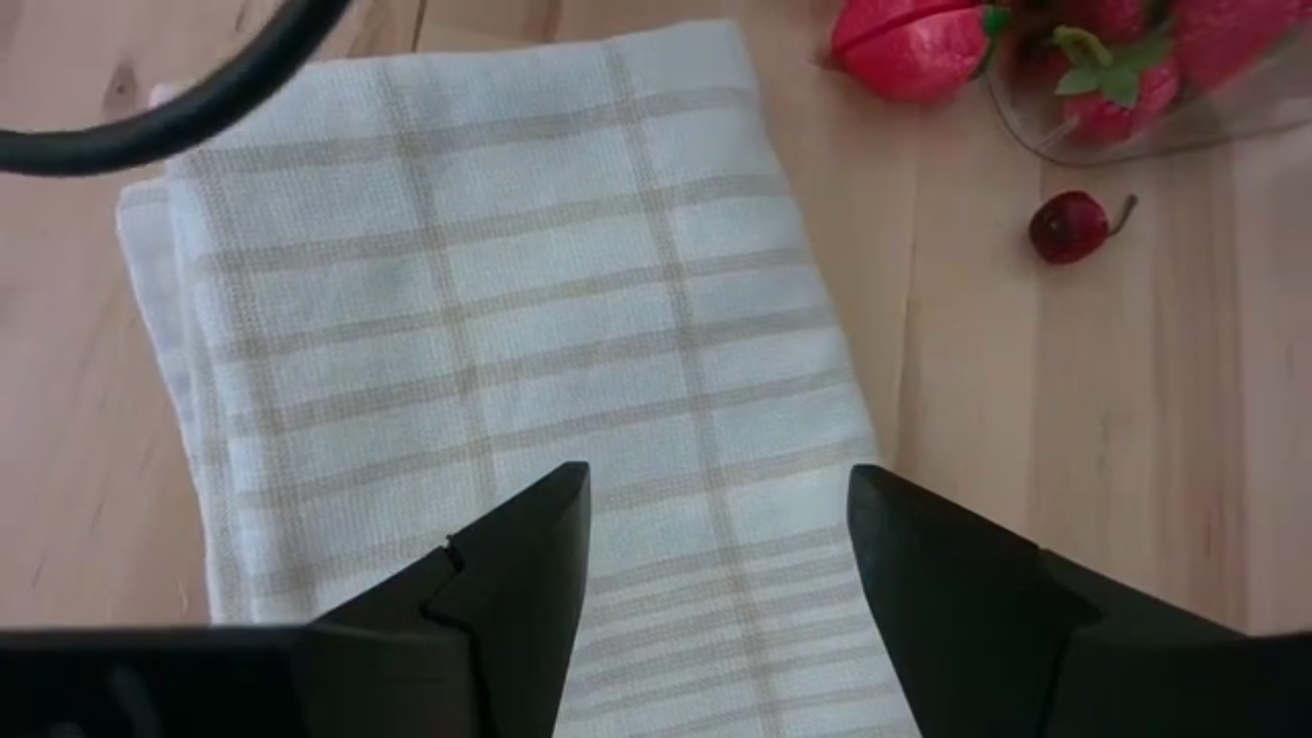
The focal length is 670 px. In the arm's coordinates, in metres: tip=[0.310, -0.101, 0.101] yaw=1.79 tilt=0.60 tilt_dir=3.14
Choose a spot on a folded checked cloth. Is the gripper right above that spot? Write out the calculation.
Folded checked cloth: at (493, 326)
Going straight down, the gripper lands at: (658, 509)
Offset right in the image: about -0.047 m
Offset up in the image: about 0.048 m
Image right, in the arm's axes = (cos(yaw), sin(yaw)) = (cos(1.79), sin(1.79)) = (-0.217, 0.976)
Image up, in the arm's axes = (-sin(yaw), cos(yaw)) = (-0.976, -0.217)
Move = offset right * image right + offset up * image up = -0.047 * (-0.217, 0.976) + 0.048 * (-0.976, -0.217) = (-0.037, -0.056) m
Target = tip + move = (0.310, -0.101) + (-0.037, -0.056) = (0.273, -0.157) m
Length of the move = sqrt((-0.037)^2 + (-0.056)^2) = 0.067 m
Lined up (within 0.02 m)? 0.067 >= 0.02, so no
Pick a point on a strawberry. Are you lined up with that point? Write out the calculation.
Strawberry: at (915, 42)
Going straight down, the gripper lands at: (658, 509)
Offset right in the image: about 0.076 m
Offset up in the image: about 0.140 m
Image right, in the arm's axes = (cos(yaw), sin(yaw)) = (cos(1.79), sin(1.79)) = (-0.217, 0.976)
Image up, in the arm's axes = (-sin(yaw), cos(yaw)) = (-0.976, -0.217)
Move = offset right * image right + offset up * image up = 0.076 * (-0.217, 0.976) + 0.140 * (-0.976, -0.217) = (-0.153, 0.044) m
Target = tip + move = (0.310, -0.101) + (-0.153, 0.044) = (0.157, -0.057) m
Length of the move = sqrt((-0.153)^2 + 0.044^2) = 0.159 m
Lined up (within 0.02 m)? 0.159 >= 0.02, so no
